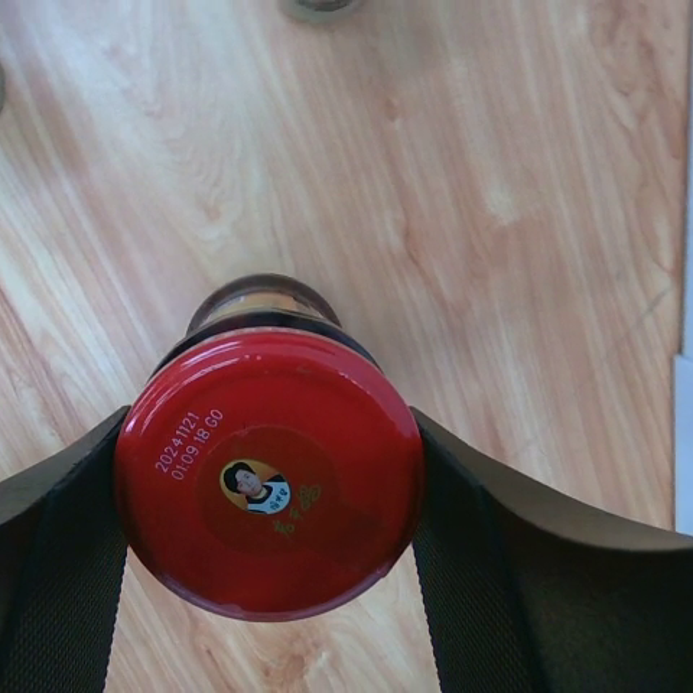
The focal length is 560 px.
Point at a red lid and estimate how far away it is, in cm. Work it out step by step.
Position in the image: (272, 462)
Opposite edges: (116, 474), (422, 474)
Size in pixels = 422 − 116 = 306 px
Actual size ≈ 6.2 cm
Distance from the camera = focal length × actual size / size in pixels = 560 × 6.2 / 306 = 11.3 cm
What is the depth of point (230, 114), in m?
0.240
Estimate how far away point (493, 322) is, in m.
0.268
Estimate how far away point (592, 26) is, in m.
0.237
